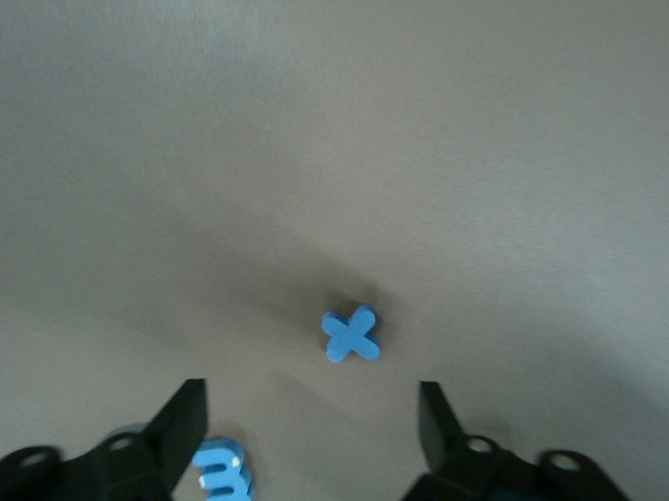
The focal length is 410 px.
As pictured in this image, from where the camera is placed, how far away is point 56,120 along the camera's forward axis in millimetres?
172

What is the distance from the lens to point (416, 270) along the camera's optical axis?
0.18 m

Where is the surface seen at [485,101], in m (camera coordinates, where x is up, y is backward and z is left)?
(0.063, -0.165, -0.061)

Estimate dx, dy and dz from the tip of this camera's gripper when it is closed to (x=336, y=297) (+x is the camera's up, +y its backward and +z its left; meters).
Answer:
(0.043, -0.021, -0.010)

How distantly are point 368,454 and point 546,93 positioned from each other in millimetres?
184

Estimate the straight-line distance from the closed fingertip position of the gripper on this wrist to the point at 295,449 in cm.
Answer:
5.4

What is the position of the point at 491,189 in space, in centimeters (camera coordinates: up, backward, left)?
(2.8, -17.2, -6.6)

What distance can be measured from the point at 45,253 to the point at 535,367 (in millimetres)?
234

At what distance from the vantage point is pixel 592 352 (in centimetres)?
18.7

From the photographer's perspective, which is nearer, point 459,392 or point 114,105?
point 114,105

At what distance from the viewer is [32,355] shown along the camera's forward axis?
0.20 meters

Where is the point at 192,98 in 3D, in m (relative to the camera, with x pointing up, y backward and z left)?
(0.066, -0.169, 0.061)

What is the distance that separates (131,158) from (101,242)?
41mm

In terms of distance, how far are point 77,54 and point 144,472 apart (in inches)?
6.52

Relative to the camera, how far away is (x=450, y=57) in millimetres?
162

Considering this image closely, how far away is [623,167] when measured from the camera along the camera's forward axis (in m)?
0.17

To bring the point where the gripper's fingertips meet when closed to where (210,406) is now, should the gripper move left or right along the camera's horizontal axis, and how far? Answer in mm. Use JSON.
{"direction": "left", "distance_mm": 53}

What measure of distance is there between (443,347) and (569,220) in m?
0.08

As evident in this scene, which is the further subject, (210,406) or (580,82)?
(210,406)

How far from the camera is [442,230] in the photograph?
177mm

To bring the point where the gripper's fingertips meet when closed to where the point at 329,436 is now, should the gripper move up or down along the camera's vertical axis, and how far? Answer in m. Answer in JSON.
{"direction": "down", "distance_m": 0.028}

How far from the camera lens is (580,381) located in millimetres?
190

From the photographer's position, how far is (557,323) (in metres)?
0.18

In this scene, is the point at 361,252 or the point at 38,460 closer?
the point at 38,460

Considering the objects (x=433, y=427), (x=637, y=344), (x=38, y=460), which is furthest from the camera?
(x=637, y=344)

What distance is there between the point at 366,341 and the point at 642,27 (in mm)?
168

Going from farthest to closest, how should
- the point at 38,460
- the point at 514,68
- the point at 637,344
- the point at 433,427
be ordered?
1. the point at 637,344
2. the point at 514,68
3. the point at 433,427
4. the point at 38,460
